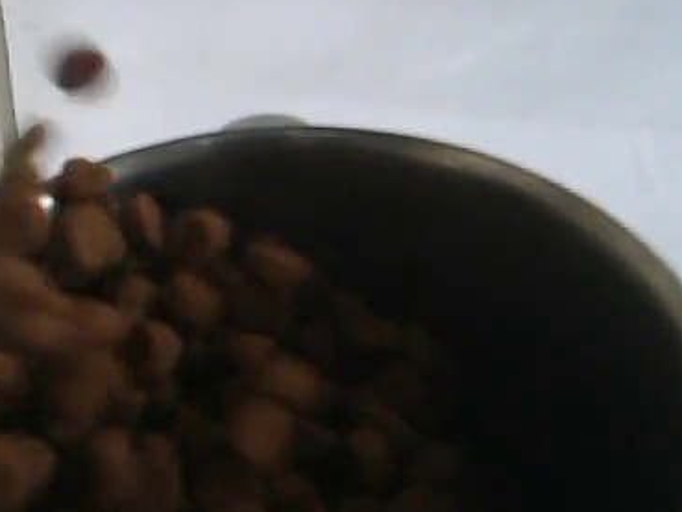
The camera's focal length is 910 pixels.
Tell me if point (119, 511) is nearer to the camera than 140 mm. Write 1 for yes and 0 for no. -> 1
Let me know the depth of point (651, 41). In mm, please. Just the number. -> 322
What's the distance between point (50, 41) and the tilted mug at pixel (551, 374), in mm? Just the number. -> 351
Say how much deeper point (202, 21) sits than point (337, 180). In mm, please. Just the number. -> 265
